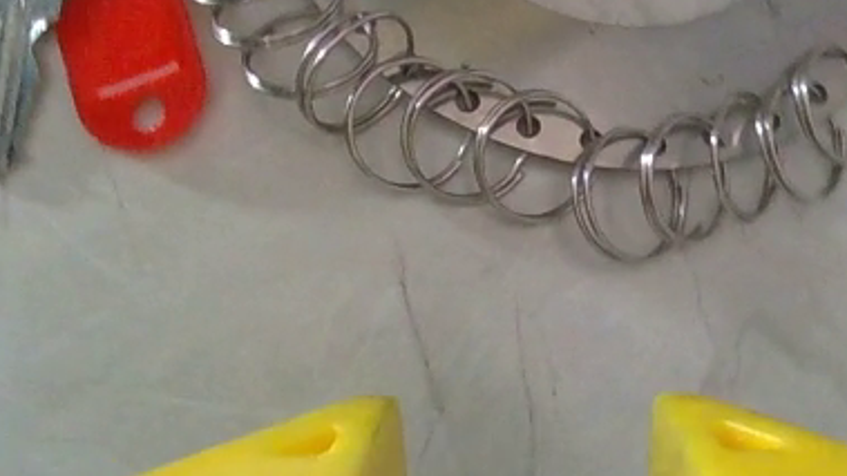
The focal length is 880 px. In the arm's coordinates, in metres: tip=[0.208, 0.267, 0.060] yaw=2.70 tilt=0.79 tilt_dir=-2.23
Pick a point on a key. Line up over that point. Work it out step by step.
Key: at (34, 10)
Where the gripper would land: (459, 427)
Offset right in the image ≈ -0.074 m
Offset up in the image ≈ 0.068 m
Image right, in the arm's axes = (cos(yaw), sin(yaw)) = (cos(2.70), sin(2.70)) = (-0.904, 0.427)
Image up, in the arm's axes = (-sin(yaw), cos(yaw)) = (-0.427, -0.904)
Move = offset right · image right + offset up · image up = -0.074 · (-0.904, 0.427) + 0.068 · (-0.427, -0.904) = (0.038, -0.093) m
New position = tip + move = (0.208, 0.267) + (0.038, -0.093) = (0.246, 0.174) m
Distance to move = √(0.038² + (-0.093)²) = 0.100 m
Already lined up (within 0.02 m)? 0.100 ≥ 0.02, so no
